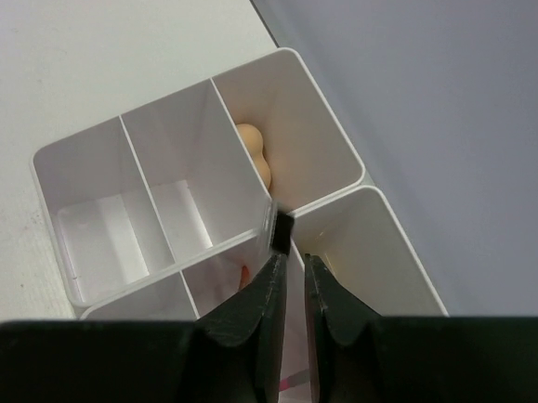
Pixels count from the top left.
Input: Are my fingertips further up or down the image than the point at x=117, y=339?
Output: Up.
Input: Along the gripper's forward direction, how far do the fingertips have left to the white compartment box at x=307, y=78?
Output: 115 millimeters.
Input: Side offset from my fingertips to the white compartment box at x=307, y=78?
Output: Right: 7 millimeters.
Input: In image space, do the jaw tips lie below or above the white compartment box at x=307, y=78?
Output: Below.
